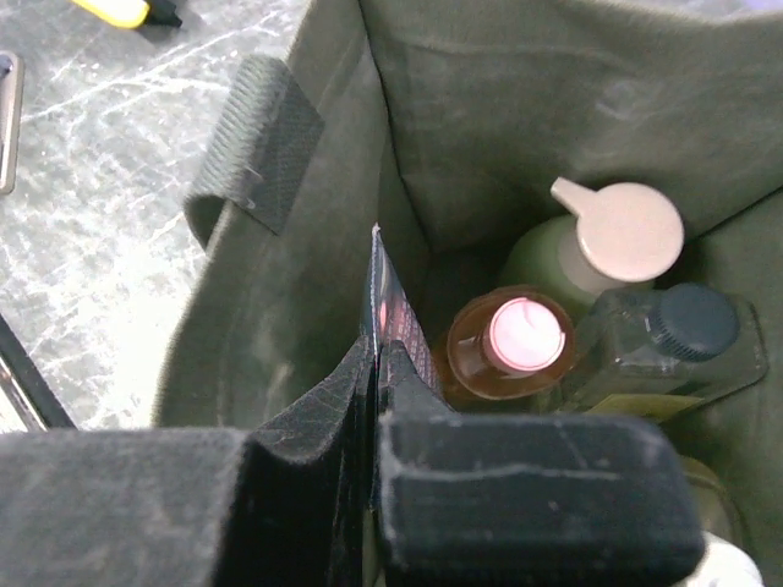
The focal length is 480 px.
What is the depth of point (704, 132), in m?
0.18
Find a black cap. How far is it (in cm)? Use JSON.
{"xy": [694, 323], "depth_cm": 21.6}
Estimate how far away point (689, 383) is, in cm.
23.5
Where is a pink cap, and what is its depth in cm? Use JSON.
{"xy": [526, 336], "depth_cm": 19.5}
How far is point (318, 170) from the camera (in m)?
0.16
